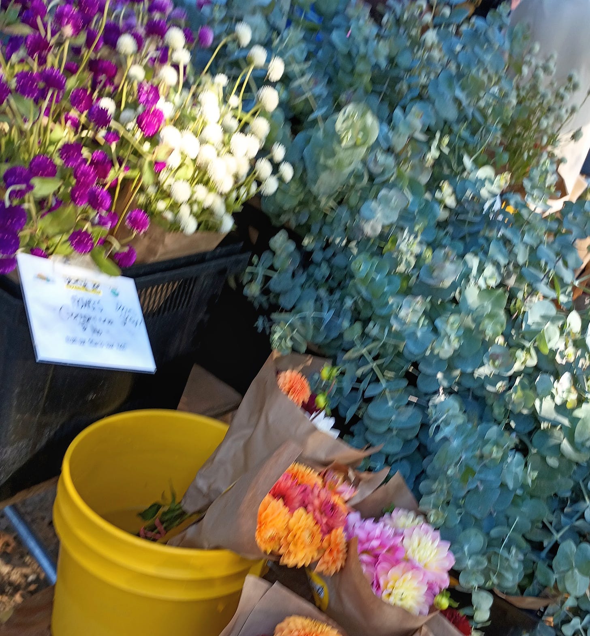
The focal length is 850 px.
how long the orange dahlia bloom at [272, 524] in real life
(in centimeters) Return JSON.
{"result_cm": 7.5}
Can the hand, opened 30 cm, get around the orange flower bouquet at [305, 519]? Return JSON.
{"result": true}
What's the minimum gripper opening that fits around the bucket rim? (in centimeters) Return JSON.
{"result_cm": 27.4}
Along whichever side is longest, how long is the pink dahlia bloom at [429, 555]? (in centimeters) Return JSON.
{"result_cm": 9.4}
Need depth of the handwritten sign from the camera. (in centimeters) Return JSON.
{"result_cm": 123.1}
